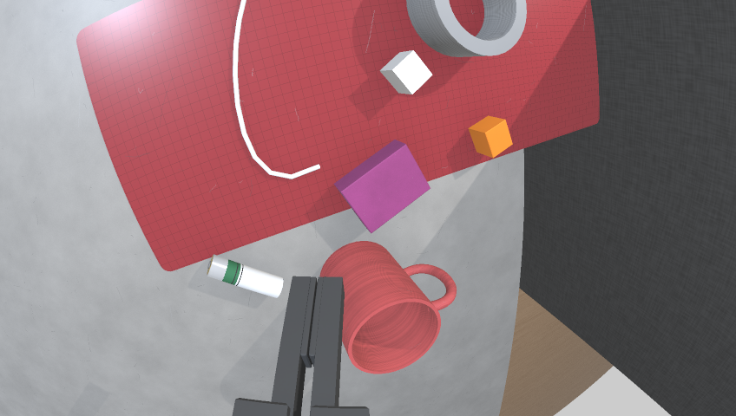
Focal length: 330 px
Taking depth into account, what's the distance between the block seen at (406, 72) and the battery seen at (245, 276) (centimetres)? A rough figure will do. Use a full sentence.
The vector from the block seen at (406, 72) to the battery seen at (245, 276) has a length of 22 centimetres.

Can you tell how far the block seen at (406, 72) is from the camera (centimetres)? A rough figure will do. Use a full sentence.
The block seen at (406, 72) lies at roughly 26 centimetres from the camera.

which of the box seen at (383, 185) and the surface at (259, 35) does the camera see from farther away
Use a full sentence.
Looking at the box seen at (383, 185) and the surface at (259, 35), the one further back is the box seen at (383, 185).

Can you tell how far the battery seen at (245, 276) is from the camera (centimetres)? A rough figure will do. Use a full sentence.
The battery seen at (245, 276) is at a depth of 28 centimetres.

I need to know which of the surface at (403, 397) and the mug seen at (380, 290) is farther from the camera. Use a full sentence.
Ranking the surface at (403, 397) and the mug seen at (380, 290) by depth, the farther comes out as the surface at (403, 397).

